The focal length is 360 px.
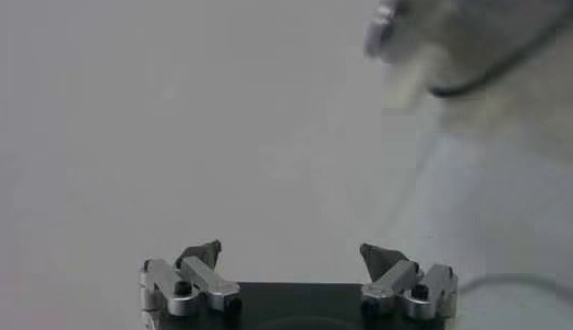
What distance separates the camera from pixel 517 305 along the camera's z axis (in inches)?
12.72

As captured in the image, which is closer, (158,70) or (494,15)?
(494,15)

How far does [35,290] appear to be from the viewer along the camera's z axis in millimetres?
645

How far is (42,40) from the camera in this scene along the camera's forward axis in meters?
0.608

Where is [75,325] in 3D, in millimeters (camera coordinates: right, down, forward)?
(-392, 297, 653)

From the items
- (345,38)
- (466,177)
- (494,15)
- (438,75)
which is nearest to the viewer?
(494,15)

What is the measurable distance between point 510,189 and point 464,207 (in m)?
0.067

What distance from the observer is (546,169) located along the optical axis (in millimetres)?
365

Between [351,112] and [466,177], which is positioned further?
[351,112]

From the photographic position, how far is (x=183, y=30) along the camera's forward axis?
1.957 ft

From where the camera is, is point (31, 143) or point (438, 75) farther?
point (31, 143)

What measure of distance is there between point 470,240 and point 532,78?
23.0 cm

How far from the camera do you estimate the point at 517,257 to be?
0.347 meters

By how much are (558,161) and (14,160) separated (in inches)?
31.15

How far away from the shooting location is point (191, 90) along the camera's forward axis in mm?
598

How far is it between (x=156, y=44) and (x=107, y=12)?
4.16 inches

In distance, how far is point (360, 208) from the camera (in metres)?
0.620

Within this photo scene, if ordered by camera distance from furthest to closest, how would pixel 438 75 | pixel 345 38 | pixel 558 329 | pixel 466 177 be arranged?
1. pixel 345 38
2. pixel 466 177
3. pixel 558 329
4. pixel 438 75

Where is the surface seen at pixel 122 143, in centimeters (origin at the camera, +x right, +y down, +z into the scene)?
(-28.2, -3.7, 61.0)

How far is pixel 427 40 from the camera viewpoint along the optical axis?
247 millimetres

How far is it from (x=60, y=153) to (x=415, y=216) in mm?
601

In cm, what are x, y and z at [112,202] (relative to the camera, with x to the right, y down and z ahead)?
(-30.5, 6.6, 62.3)

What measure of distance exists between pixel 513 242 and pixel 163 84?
1.760 feet
